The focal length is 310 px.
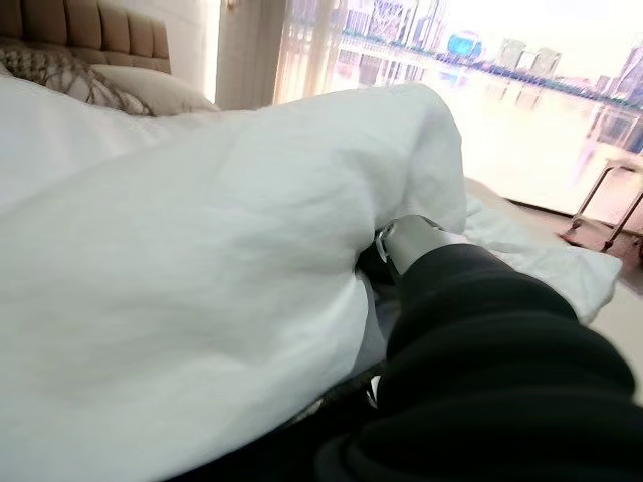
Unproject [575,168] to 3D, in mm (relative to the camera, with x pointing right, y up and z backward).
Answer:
(2522, 714, -3032)

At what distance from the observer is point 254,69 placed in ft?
9.44

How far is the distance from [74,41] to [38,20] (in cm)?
16.1

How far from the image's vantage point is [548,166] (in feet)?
10.02

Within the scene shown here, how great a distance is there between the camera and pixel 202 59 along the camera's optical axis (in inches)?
98.88

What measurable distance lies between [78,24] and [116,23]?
0.712 feet

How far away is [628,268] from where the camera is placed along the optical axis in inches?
103.71

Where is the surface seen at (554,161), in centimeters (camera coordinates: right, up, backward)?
(231.3, 78.1, -302.6)

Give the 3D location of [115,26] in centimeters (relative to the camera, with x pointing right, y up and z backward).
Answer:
(-91.9, 100.0, -146.0)

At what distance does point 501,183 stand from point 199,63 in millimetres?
3019

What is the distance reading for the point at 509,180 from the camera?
3176 millimetres

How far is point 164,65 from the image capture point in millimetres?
1840

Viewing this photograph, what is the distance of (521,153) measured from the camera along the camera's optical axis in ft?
9.92

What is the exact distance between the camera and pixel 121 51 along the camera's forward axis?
4.996 feet

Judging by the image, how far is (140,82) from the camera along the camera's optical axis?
4.208ft
